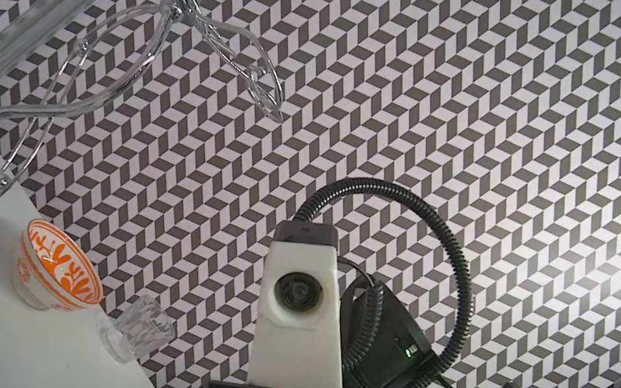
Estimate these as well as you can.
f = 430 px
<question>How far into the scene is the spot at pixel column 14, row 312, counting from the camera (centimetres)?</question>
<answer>Looks like 43.2 cm.</answer>
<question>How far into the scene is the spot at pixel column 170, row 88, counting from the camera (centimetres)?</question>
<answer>Looks like 75.2 cm.</answer>
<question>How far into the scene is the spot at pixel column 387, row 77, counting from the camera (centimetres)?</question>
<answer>Looks like 75.5 cm.</answer>
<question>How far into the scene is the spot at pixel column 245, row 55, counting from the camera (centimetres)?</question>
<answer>Looks like 73.5 cm.</answer>
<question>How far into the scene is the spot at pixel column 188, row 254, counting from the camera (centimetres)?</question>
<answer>Looks like 72.4 cm.</answer>
